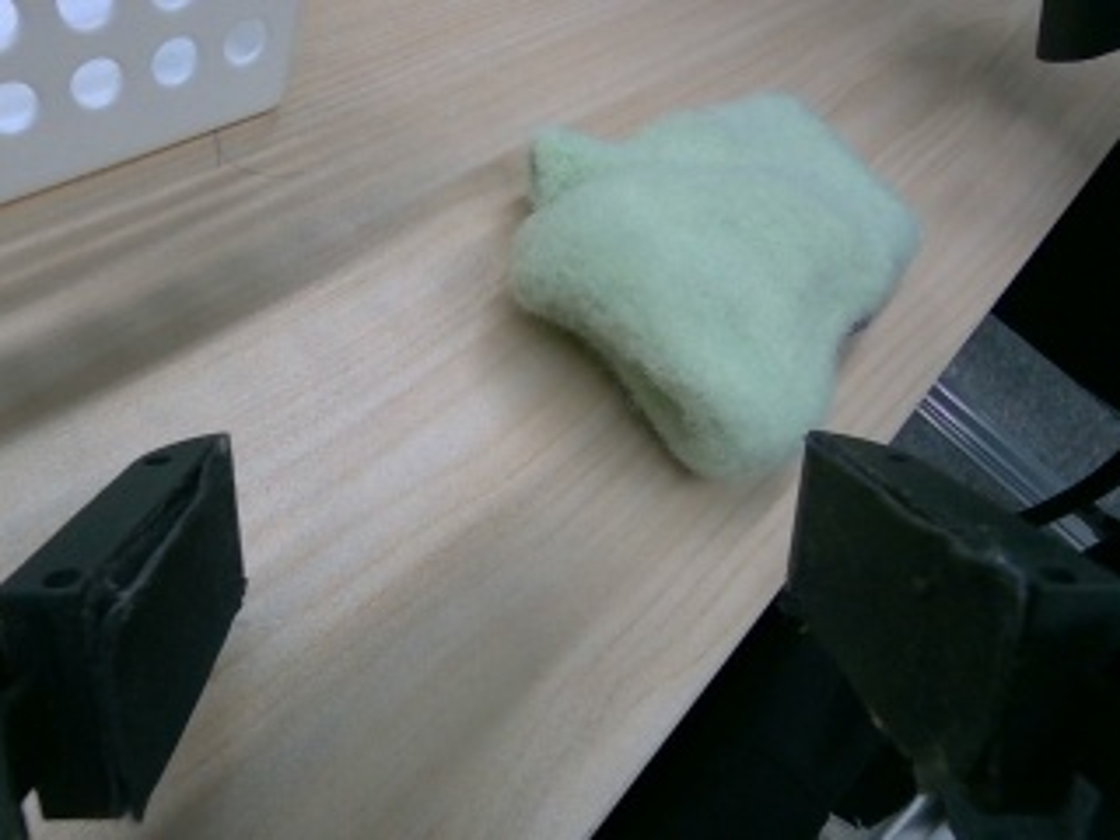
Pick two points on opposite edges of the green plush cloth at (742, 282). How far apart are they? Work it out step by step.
Real span ≈ 7.1 cm
Edges: (596, 141), (835, 371)
Apparent span = √((835 - 596)² + (371 - 141)²) = 332 px
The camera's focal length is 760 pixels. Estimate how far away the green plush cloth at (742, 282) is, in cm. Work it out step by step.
Distance = focal length × real span / apparent span = 760 × 7.1 / 332 = 16.3 cm
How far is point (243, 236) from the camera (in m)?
0.149
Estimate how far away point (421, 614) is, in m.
0.123
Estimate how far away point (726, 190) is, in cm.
15.7
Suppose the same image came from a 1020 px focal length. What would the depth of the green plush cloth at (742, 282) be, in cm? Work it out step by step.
Distance = focal length × real span / apparent span = 1020 × 7.1 / 332 = 21.8 cm
